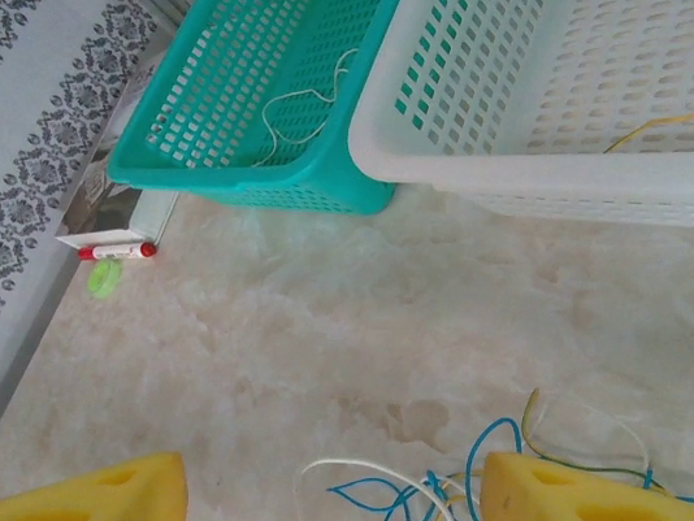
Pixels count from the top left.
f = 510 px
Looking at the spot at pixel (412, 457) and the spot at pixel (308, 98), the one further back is the spot at pixel (308, 98).
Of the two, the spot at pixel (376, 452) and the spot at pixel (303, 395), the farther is the spot at pixel (303, 395).
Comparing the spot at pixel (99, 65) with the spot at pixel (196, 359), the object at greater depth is the spot at pixel (99, 65).
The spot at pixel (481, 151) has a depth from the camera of 31.4 cm.
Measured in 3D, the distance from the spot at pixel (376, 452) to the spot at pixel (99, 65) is 65.6 cm.
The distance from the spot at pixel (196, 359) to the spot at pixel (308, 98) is 26.1 cm.
